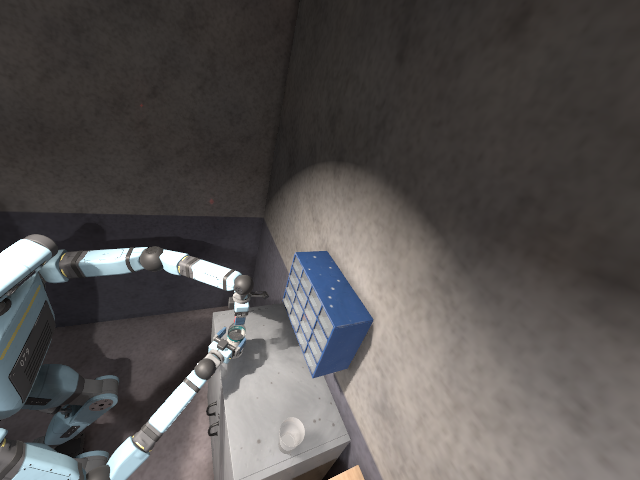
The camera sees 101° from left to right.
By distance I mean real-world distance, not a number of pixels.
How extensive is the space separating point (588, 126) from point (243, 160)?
1.73 metres

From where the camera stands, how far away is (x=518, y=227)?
1.721ft

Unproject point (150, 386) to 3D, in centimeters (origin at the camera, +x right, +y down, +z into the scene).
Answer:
(-117.5, 101.5, 183.4)

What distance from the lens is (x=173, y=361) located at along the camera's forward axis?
201.0 cm

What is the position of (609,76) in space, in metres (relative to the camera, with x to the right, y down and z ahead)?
(0.449, -0.254, 0.411)

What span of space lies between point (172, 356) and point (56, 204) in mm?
1276

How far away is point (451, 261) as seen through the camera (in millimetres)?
656

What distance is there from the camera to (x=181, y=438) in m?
1.64

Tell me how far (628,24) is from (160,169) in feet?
6.33

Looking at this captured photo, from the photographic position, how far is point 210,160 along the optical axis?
173.8cm

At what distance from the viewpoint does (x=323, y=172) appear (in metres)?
1.24

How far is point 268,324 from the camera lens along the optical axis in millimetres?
1421

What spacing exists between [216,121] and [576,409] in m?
1.88

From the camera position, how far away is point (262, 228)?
2178 millimetres

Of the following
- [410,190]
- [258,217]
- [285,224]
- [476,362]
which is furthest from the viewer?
[258,217]

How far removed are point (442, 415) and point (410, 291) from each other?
1.055 feet

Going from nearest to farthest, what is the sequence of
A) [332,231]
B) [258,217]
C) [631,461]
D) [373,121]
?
1. [631,461]
2. [373,121]
3. [332,231]
4. [258,217]

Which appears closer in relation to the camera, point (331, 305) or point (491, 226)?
point (491, 226)

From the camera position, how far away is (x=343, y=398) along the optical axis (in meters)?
1.11

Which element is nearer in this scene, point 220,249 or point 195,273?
point 195,273

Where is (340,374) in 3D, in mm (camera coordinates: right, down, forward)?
(88, 575, 1131)

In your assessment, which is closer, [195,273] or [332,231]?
[195,273]

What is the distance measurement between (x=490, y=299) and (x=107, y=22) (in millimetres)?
1873
